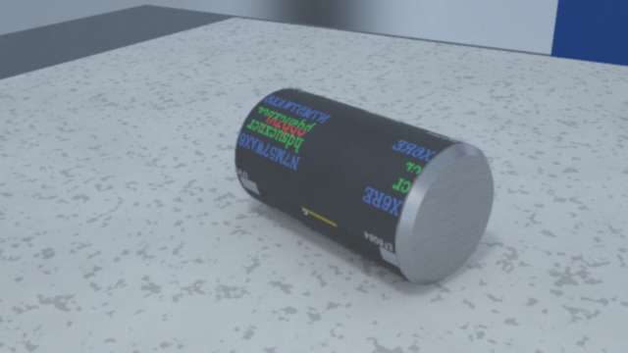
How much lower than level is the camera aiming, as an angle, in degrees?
~24°.
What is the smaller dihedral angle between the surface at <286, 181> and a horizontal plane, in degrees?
~85°.
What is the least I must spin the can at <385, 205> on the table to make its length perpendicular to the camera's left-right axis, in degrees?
~41°.
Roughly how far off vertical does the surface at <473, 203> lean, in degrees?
~0°.
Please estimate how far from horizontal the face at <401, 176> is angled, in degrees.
~44°.
